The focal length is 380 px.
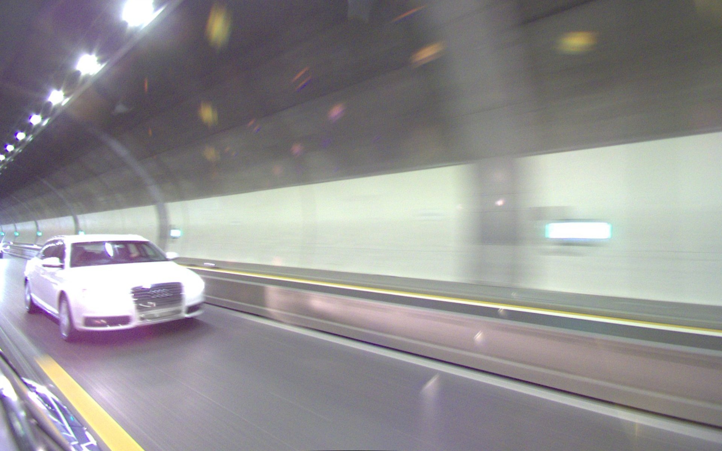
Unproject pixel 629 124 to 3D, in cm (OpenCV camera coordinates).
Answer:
(524, -186, 718)

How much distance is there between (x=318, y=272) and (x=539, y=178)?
7.00 meters

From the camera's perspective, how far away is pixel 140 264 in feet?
24.2

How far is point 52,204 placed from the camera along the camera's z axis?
3848 cm

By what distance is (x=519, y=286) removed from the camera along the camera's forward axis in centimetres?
840

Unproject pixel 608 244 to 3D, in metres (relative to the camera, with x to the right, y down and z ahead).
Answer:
(5.14, 0.41, 7.62)

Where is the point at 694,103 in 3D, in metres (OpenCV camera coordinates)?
(5.94, -2.06, 6.56)

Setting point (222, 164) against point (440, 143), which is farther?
point (222, 164)

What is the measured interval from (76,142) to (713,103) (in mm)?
27524

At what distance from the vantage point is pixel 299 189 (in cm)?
1385

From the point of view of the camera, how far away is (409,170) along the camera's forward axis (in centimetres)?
1061

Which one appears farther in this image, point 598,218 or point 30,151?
point 30,151

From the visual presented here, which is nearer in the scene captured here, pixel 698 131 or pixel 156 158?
pixel 698 131

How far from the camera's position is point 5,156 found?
2967 centimetres

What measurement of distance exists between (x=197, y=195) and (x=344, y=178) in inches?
395

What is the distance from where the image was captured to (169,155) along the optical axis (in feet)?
60.0

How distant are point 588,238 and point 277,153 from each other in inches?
396

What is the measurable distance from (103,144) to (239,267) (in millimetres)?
13010

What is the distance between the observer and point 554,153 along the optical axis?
8.12 meters

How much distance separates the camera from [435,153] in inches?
391

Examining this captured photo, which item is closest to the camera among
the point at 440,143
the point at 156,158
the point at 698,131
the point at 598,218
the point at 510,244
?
the point at 698,131

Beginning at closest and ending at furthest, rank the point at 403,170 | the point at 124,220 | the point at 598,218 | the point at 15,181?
1. the point at 598,218
2. the point at 403,170
3. the point at 124,220
4. the point at 15,181

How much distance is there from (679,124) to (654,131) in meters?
0.36
